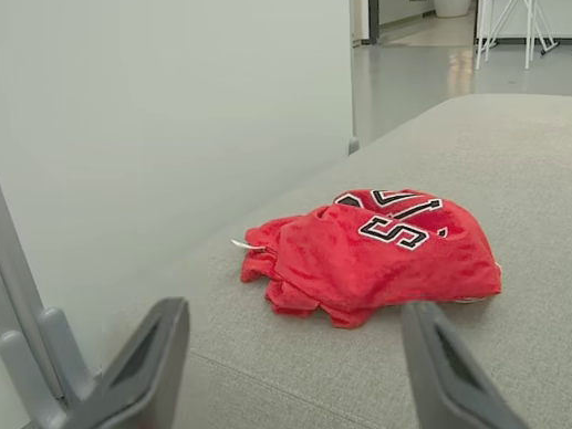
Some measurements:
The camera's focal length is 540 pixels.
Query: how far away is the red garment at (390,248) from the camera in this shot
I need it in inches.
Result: 19.0 inches
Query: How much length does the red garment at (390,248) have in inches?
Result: 7.8 inches
